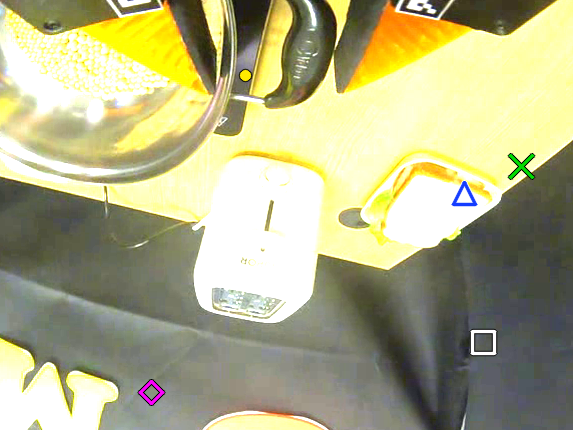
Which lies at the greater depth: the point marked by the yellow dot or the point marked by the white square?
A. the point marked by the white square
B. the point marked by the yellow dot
A
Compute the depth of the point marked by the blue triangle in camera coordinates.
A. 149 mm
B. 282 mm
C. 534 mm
B
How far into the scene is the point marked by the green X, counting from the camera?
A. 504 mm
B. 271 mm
B
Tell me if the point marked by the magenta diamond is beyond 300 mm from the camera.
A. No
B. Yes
B
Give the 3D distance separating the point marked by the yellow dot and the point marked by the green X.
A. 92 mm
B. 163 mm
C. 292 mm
C
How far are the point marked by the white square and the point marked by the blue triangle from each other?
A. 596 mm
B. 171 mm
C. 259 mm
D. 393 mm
D
